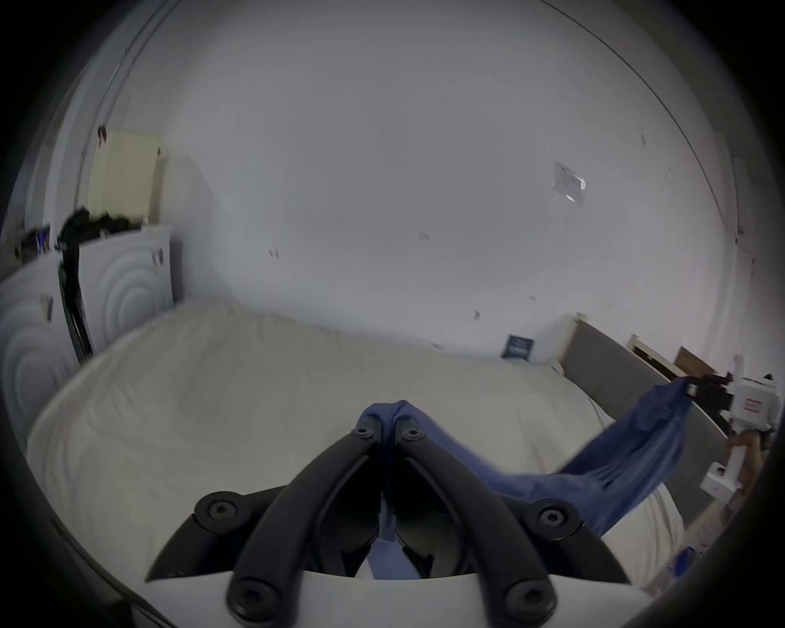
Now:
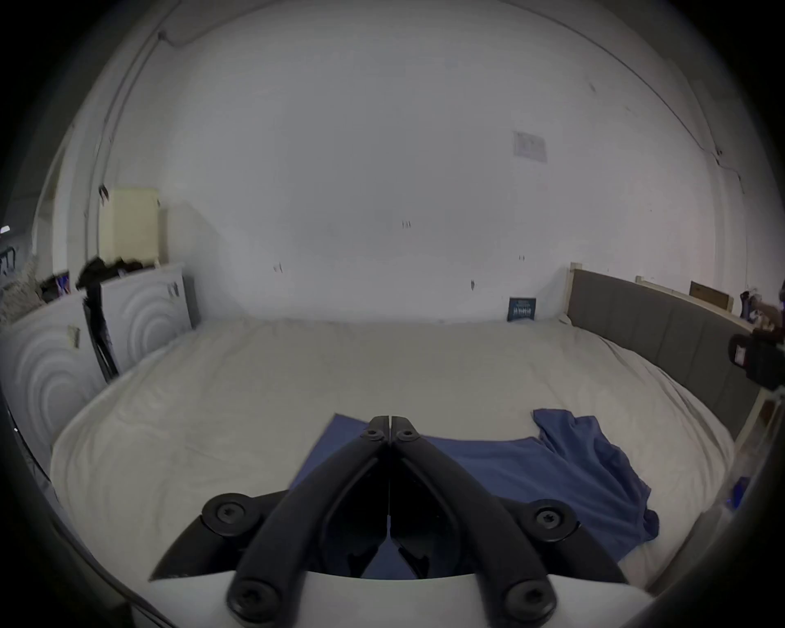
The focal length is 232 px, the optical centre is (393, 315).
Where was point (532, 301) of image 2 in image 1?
[530, 342]
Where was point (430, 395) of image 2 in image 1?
hidden
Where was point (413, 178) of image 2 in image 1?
[444, 189]
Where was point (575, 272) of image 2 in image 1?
[579, 324]
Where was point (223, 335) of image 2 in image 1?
[204, 322]
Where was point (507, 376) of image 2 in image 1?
[496, 432]
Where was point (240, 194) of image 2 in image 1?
[248, 163]
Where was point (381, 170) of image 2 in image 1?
[410, 172]
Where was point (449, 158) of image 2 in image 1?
[486, 177]
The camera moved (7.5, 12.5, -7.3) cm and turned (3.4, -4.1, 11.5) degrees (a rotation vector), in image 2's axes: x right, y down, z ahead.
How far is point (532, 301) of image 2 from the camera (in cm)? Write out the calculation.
In image 1: (530, 342)
Lens distortion: too large to triangulate
Estimated depth: about 112.9 cm
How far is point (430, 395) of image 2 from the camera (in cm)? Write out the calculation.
In image 1: hidden, so can't triangulate
Estimated depth: about 53.6 cm
